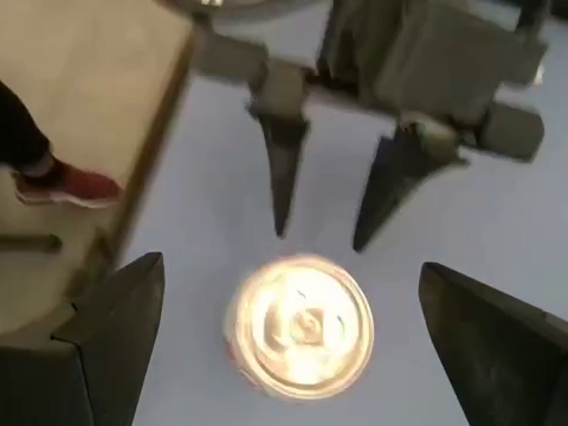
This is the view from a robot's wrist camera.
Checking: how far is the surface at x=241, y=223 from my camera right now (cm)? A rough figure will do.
28 centimetres.

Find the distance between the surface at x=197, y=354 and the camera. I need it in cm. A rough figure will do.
Roughly 25 centimetres from the viewpoint.

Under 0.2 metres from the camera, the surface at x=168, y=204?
No

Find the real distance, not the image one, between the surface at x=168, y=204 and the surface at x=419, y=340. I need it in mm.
About 204 millimetres.

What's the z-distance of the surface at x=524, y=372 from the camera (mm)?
Looks like 74 millimetres.

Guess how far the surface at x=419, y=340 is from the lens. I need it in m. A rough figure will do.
Approximately 0.28 metres.

